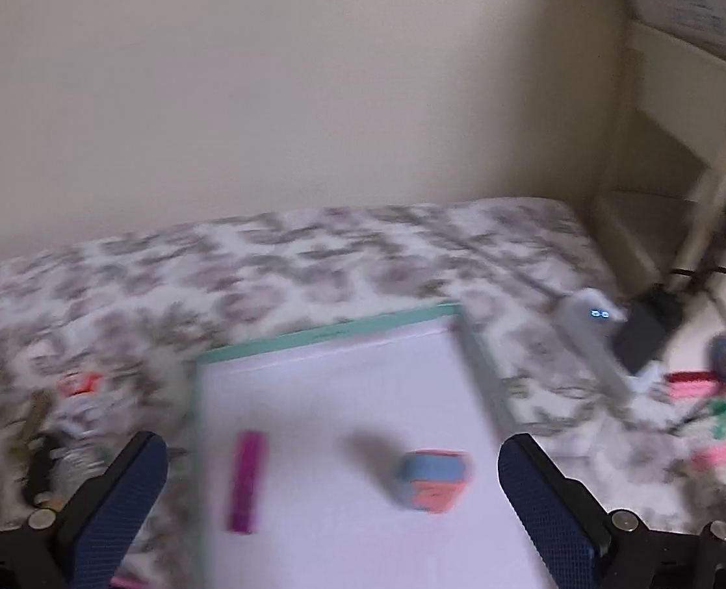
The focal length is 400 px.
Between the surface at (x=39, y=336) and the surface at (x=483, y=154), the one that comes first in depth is the surface at (x=39, y=336).
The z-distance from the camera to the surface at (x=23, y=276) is 44.4 cm.
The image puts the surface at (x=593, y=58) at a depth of 38.8 cm.
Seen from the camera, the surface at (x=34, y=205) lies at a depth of 44.5 cm.
